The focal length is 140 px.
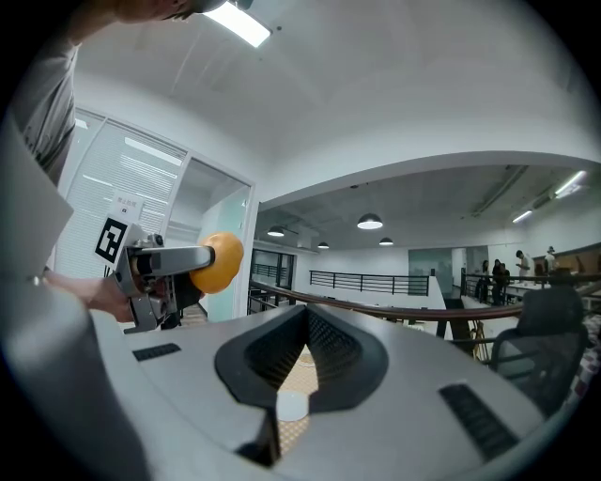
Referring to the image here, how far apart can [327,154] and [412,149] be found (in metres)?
0.894

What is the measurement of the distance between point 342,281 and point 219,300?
6128 mm

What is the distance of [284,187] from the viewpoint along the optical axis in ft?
5.930

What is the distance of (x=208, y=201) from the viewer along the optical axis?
169.6 cm

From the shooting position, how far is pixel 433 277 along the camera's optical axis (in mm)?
4457

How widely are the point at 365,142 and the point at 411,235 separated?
5.642 meters

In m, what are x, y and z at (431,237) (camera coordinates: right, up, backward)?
(5.231, 0.028, -4.734)

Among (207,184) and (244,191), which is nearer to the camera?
(207,184)

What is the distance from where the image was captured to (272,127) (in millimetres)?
2137

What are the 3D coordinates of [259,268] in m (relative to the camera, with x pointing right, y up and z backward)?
(-2.431, -1.623, -7.299)

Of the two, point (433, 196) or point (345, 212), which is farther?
point (345, 212)

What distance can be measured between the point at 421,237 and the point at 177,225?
23.960 feet

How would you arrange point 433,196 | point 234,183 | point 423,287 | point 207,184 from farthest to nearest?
1. point 423,287
2. point 433,196
3. point 234,183
4. point 207,184

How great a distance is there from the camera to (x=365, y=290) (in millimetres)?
6154

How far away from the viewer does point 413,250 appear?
17.787ft

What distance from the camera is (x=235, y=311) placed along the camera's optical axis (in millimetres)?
1579

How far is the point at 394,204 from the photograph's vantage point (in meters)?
4.331

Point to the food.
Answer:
(219, 263)
